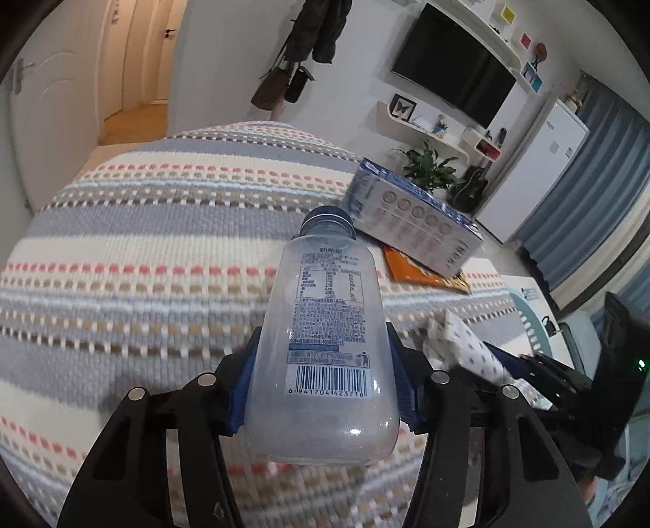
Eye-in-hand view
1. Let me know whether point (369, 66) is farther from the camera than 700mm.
yes
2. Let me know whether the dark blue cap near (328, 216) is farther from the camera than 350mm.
no
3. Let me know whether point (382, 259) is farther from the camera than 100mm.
yes
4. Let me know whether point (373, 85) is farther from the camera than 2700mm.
no
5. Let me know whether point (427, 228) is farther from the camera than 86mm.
yes
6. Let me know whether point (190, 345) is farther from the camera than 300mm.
no
